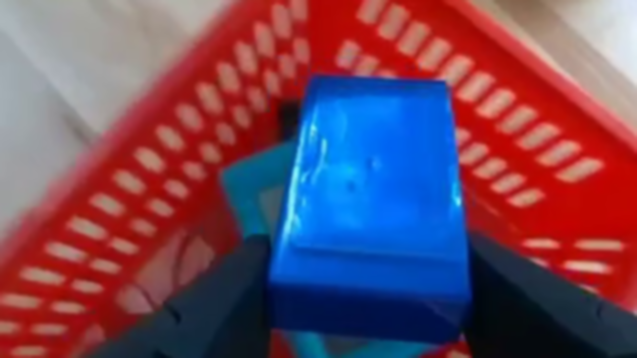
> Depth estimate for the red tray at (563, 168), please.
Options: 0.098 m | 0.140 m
0.140 m
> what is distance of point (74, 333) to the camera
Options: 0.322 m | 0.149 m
0.149 m
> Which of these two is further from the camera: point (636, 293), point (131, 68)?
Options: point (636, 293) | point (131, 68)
point (131, 68)
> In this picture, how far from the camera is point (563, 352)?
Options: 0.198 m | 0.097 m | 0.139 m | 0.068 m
0.068 m
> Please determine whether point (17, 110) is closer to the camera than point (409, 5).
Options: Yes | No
No
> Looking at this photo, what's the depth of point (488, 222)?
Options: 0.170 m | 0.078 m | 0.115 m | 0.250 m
0.170 m
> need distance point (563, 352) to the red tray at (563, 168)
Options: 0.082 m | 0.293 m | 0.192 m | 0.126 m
0.082 m
